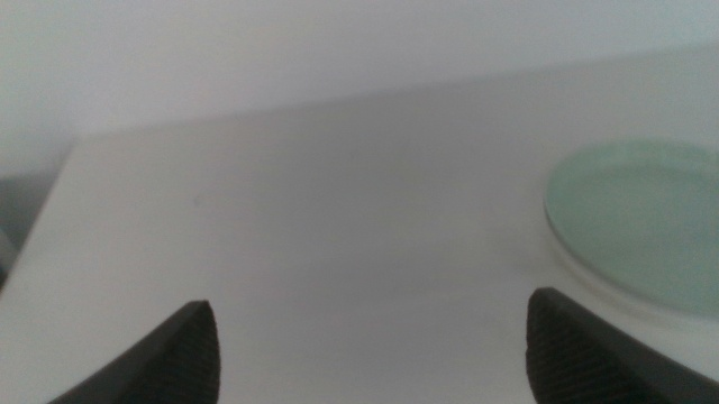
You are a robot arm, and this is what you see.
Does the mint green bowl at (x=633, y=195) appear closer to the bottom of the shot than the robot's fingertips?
No.
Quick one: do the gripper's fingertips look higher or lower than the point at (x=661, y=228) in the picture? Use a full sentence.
The gripper's fingertips are lower in the picture.
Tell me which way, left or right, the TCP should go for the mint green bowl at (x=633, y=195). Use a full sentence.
Aligning the TCP with the mint green bowl at (x=633, y=195) requires a shift to the right.
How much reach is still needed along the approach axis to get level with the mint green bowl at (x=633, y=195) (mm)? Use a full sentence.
The forward offset of the mint green bowl at (x=633, y=195) from the gripper's fingertips along the gripper's axis is 321 mm.
